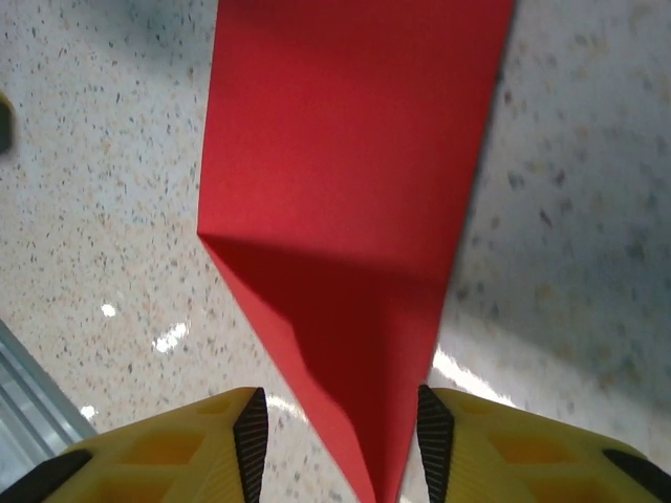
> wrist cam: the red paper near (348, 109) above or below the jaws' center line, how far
57 millimeters up
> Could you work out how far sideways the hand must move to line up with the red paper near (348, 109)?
2 millimeters to the right
